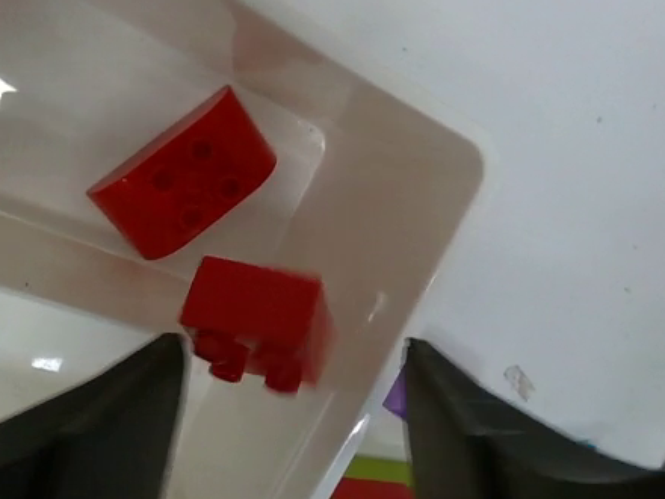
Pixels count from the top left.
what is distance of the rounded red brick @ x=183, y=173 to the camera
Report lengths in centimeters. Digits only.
17.5
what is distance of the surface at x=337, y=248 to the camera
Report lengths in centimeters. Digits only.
20.9
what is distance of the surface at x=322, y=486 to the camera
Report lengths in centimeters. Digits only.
17.5
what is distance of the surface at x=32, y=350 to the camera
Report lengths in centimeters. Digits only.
21.6
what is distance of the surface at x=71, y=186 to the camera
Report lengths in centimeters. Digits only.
20.5
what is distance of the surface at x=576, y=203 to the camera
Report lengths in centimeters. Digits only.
30.8
